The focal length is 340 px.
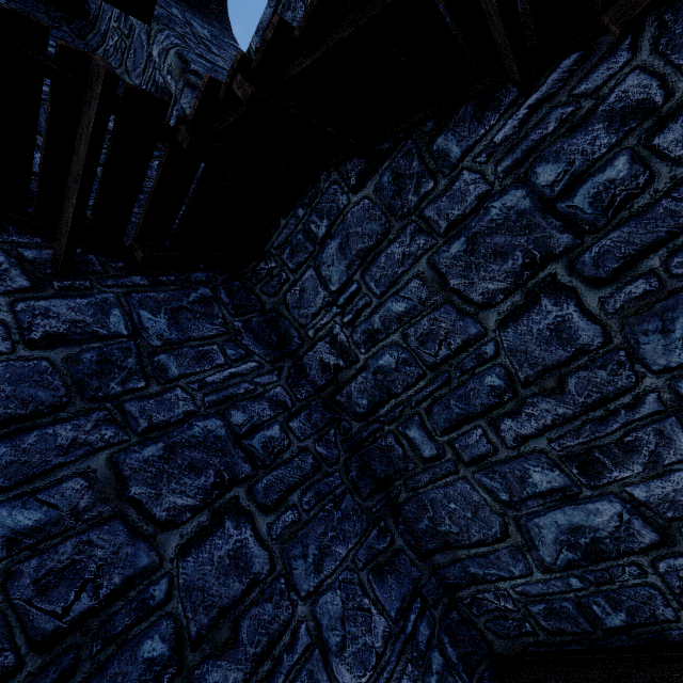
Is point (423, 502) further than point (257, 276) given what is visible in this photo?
No

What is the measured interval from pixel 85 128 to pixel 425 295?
3.26 m

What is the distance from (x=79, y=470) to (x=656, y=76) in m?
5.22

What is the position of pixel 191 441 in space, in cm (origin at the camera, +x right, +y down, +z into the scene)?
(-148, 98, 337)

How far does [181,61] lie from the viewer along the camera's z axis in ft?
15.7

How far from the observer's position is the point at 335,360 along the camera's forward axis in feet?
15.0

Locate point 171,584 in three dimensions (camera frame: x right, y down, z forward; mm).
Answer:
(-1315, 1876, 2639)

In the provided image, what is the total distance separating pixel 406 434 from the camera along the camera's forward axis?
4180 millimetres

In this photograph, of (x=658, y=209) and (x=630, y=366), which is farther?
(x=630, y=366)

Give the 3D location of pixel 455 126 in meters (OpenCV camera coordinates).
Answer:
(1.08, -2.03, 3.23)

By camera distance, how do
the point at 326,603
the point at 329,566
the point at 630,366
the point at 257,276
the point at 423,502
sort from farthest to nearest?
the point at 257,276
the point at 423,502
the point at 329,566
the point at 326,603
the point at 630,366

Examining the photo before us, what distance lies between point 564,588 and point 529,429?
170 centimetres

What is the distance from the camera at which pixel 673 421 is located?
9.05 feet

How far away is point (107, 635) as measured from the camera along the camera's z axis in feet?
7.48

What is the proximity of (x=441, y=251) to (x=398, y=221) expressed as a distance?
23.1 inches

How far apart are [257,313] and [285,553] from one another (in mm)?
3024

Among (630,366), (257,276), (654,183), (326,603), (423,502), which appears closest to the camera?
(654,183)

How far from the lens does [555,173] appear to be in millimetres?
2877

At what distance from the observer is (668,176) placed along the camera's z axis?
2510mm

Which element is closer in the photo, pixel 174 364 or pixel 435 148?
pixel 435 148

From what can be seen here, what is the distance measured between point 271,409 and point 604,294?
3558 millimetres

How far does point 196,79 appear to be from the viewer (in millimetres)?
4699

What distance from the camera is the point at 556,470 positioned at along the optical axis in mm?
3312
